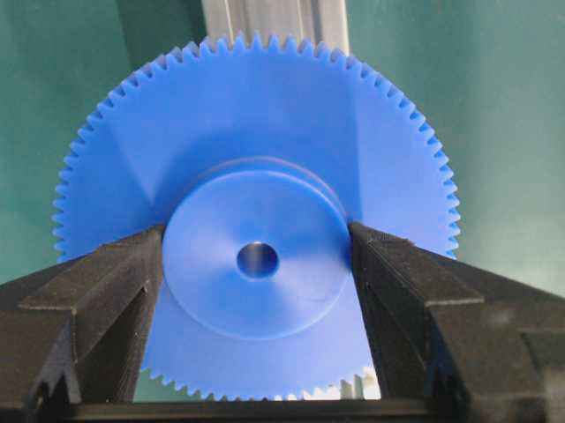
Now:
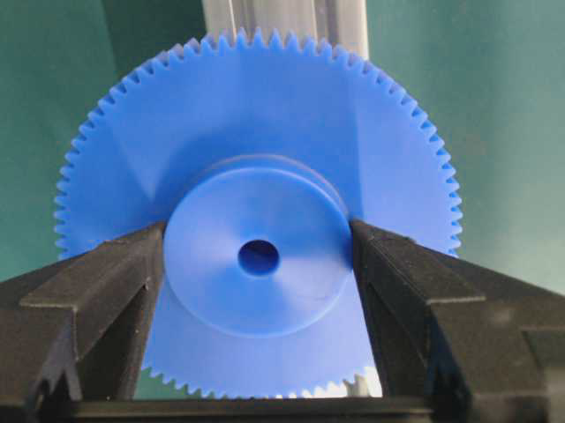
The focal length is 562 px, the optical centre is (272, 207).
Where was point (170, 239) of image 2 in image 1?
moved
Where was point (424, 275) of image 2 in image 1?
on the gripper
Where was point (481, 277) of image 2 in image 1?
on the gripper
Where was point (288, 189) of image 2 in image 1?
moved
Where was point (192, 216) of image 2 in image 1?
moved
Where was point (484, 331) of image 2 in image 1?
on the gripper
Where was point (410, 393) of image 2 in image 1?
on the gripper
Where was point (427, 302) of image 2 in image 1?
on the gripper
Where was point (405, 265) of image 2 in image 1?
on the gripper
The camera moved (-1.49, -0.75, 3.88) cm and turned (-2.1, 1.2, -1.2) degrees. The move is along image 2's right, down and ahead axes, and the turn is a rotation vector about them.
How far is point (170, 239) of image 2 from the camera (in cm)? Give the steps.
Match in image 1: it moved, so can't triangulate
Depth ≈ 15.4 cm
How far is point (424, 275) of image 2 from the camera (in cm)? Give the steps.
Match in image 1: it moves with the camera, so can't triangulate
Depth ≈ 11.1 cm
